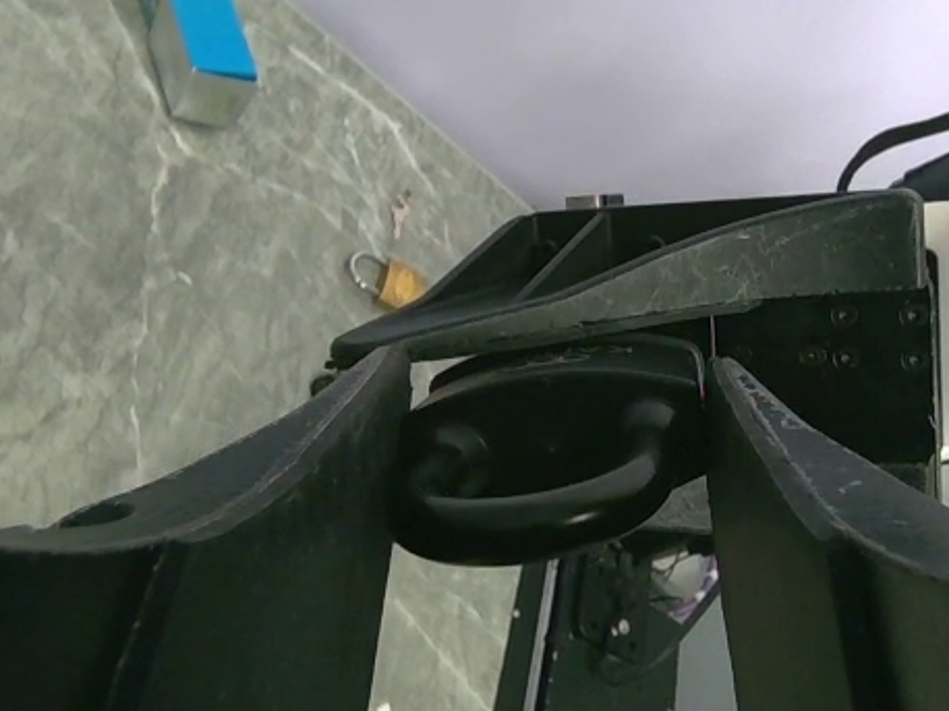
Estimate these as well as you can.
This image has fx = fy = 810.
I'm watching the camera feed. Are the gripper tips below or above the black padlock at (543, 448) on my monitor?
In the shot, the gripper tips are above the black padlock at (543, 448).
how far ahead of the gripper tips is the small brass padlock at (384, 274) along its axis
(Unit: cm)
The small brass padlock at (384, 274): 28.1 cm.
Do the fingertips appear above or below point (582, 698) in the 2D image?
In the 2D image, the fingertips are above point (582, 698).
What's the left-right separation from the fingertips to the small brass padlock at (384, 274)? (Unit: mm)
146 mm left.
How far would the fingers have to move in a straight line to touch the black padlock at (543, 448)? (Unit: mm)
The black padlock at (543, 448) is 18 mm away.
